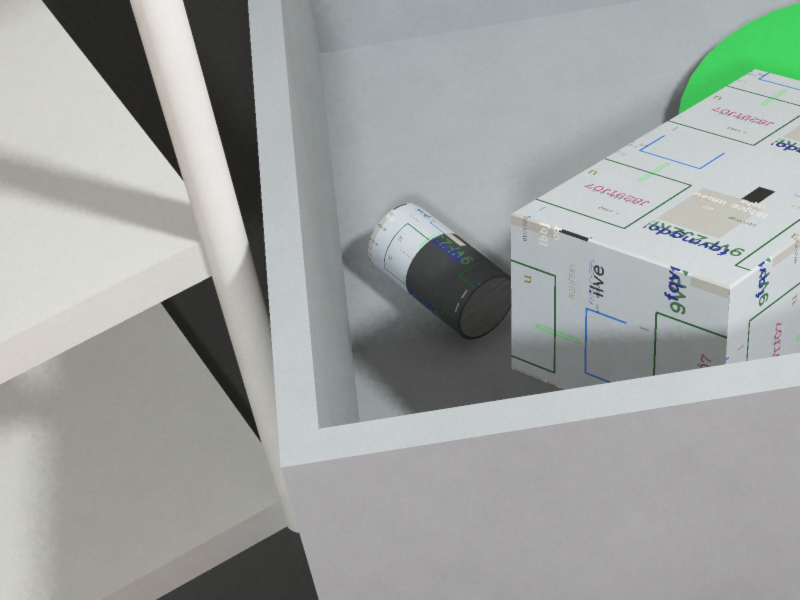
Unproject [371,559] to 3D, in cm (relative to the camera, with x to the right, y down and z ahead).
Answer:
(-0.9, 8.4, 61.4)

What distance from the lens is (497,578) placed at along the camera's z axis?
2.063ft

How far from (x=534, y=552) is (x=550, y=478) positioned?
3.9 centimetres

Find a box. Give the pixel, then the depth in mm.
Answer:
(667,247), 661 mm

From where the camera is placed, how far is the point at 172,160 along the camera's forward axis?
925 millimetres

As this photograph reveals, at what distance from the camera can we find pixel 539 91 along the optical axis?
918 mm

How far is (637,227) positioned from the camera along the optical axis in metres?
0.675

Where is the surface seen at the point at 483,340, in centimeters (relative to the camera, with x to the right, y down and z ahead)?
(3.6, 1.7, 81.7)

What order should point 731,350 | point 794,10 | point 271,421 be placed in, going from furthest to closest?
point 794,10 → point 271,421 → point 731,350

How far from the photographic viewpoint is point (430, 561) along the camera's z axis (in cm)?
61.8

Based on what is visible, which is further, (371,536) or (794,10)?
(794,10)

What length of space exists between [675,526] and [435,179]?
1.012 ft

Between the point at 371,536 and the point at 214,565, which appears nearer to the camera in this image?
the point at 371,536

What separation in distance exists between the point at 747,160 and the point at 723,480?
0.540 ft

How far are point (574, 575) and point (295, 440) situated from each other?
11.5 centimetres

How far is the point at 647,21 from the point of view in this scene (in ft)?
3.091

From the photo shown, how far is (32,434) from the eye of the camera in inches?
31.39

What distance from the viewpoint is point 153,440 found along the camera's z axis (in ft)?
2.581
